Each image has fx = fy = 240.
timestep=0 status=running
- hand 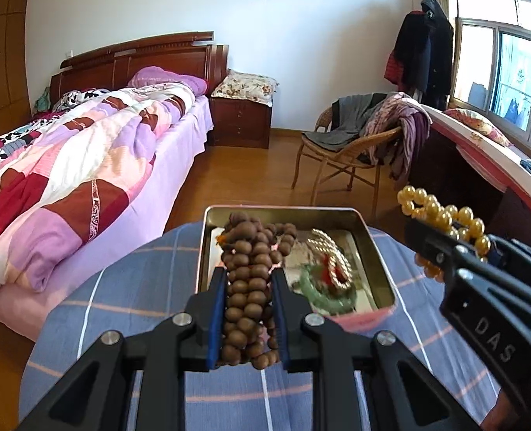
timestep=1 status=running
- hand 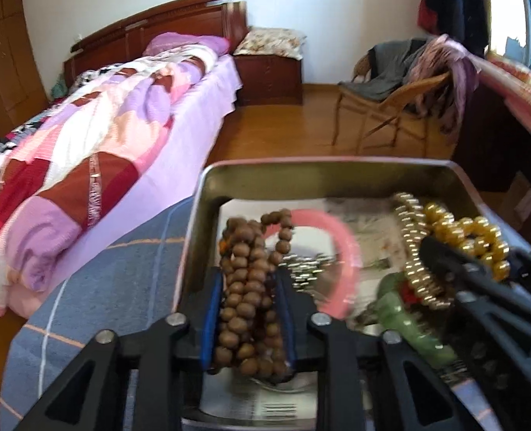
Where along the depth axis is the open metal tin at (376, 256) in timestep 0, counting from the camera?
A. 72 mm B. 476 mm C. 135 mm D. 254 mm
D
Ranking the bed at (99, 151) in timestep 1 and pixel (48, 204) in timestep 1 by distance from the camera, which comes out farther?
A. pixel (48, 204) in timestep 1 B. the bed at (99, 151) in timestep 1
B
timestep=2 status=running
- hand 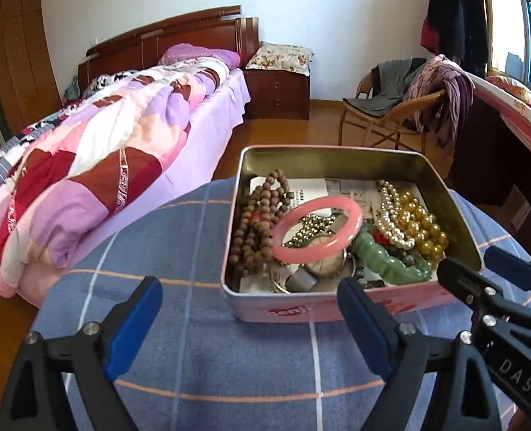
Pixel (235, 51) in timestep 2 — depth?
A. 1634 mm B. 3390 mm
A
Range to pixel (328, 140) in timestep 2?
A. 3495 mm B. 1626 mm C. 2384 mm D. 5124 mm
B
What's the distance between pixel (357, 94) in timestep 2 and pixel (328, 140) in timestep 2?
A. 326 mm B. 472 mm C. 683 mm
B
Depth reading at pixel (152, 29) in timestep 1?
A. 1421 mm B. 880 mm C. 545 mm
A
